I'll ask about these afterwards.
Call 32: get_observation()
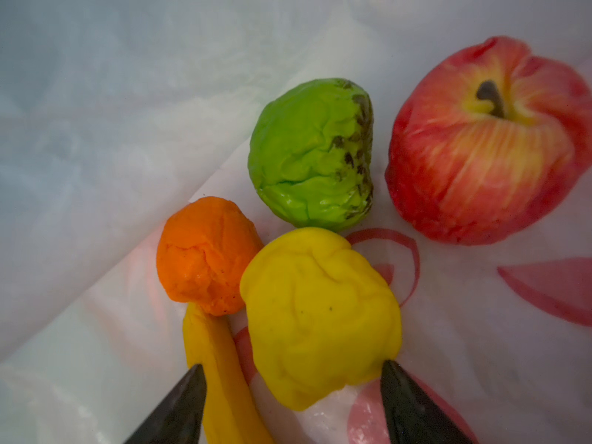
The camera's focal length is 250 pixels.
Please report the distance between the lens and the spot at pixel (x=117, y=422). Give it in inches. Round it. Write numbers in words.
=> Eight inches
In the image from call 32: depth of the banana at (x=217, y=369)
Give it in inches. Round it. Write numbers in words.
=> Five inches
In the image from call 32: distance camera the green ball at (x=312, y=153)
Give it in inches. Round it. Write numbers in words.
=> Four inches
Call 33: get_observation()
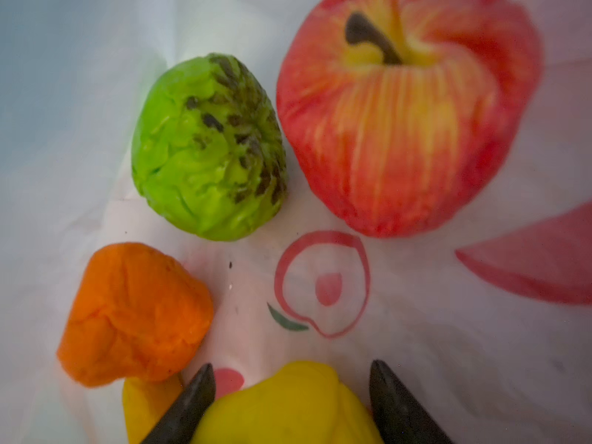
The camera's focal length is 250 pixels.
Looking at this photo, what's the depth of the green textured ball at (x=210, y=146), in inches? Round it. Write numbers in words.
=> Three inches
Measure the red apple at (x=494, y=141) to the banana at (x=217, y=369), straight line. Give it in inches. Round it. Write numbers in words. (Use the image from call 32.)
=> Six inches
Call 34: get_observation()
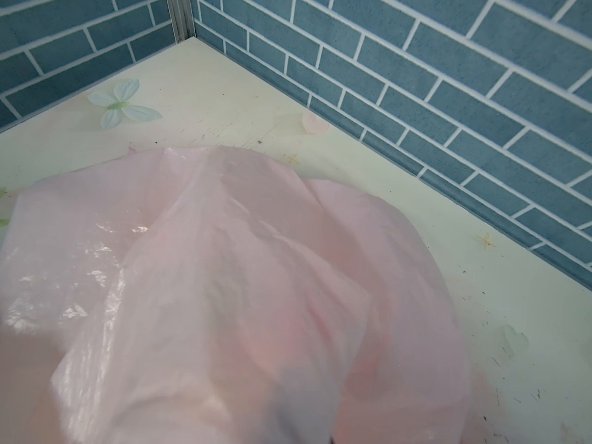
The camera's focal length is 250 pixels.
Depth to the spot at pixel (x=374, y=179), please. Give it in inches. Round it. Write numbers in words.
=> Seventeen inches
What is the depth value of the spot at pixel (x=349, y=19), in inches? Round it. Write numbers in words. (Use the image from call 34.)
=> Fifteen inches
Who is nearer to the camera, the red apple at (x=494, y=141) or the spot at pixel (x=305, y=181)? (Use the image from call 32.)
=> The red apple at (x=494, y=141)
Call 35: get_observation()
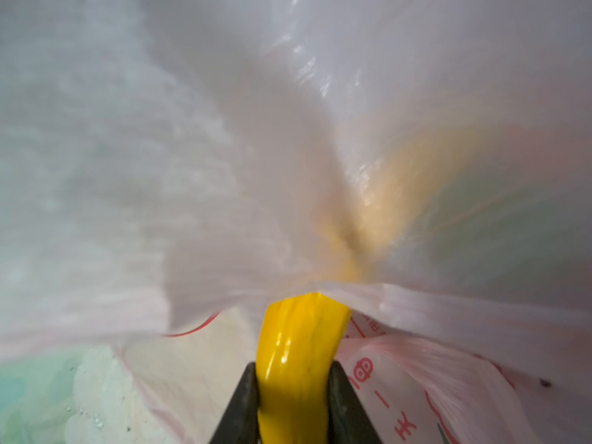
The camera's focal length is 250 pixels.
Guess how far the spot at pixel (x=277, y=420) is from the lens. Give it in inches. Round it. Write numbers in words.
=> Three inches
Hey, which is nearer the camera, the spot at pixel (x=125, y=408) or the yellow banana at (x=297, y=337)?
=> The yellow banana at (x=297, y=337)
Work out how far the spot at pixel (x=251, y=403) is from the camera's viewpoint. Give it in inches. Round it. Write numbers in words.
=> Three inches
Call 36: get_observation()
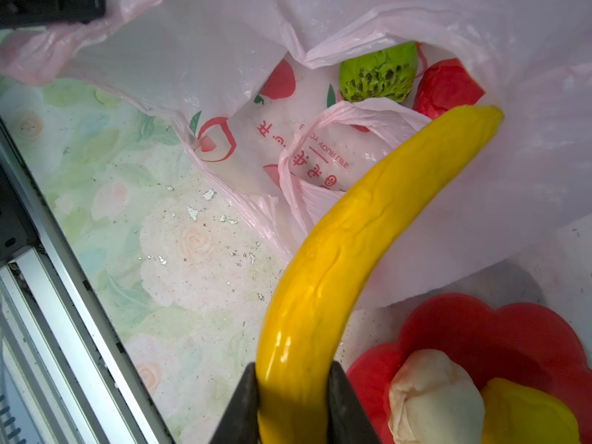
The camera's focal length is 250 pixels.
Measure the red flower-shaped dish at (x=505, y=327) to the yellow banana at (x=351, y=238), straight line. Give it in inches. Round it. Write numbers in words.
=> Nine inches
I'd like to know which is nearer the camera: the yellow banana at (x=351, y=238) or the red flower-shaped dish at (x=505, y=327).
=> The yellow banana
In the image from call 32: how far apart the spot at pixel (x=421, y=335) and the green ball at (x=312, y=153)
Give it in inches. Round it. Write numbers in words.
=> Four inches
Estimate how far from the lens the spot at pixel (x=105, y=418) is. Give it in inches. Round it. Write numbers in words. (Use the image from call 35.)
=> Seven inches
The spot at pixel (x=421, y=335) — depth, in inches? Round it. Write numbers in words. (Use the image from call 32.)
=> Five inches
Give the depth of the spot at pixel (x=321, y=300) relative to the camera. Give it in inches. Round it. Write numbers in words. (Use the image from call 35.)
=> Three inches
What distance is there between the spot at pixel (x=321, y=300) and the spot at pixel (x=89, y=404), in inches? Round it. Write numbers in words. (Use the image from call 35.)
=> Eight inches
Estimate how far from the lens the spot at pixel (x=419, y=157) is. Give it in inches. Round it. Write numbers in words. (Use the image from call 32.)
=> Four inches
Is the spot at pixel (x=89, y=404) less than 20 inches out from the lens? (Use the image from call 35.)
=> Yes
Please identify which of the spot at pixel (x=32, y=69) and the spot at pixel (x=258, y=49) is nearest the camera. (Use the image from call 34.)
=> The spot at pixel (x=32, y=69)
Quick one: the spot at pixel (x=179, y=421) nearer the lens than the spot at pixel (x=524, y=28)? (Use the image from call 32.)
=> Yes
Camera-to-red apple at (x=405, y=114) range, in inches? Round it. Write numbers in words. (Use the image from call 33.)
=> Two inches
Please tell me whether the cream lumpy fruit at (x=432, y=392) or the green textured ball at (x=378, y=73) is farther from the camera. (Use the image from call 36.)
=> The green textured ball
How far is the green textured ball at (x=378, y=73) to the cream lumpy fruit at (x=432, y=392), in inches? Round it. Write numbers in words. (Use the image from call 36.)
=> Ten inches
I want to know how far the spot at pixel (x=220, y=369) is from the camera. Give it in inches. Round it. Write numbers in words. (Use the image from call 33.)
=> Five inches
